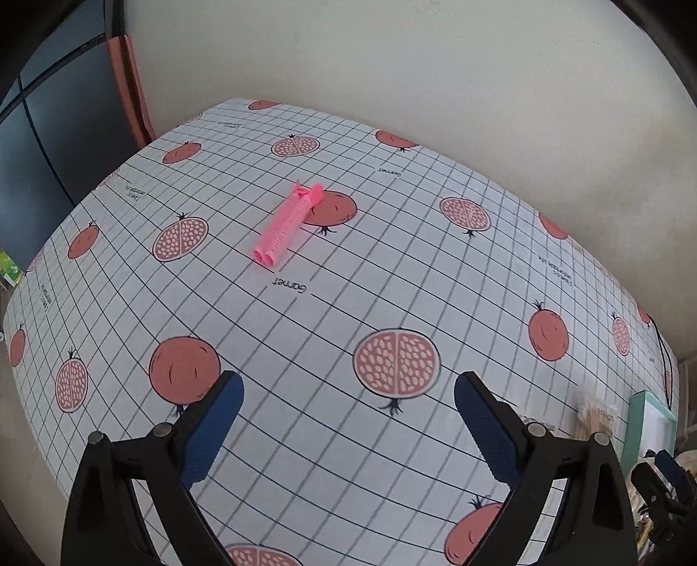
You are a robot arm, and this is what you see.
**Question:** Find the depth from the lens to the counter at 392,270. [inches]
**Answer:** 9.9

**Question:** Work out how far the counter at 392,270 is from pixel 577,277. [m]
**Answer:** 0.293

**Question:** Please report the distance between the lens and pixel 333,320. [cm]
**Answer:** 22.3

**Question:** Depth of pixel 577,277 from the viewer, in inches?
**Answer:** 11.1

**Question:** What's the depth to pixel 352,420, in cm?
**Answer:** 18.6

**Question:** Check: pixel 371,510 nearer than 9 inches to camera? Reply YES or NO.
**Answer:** YES

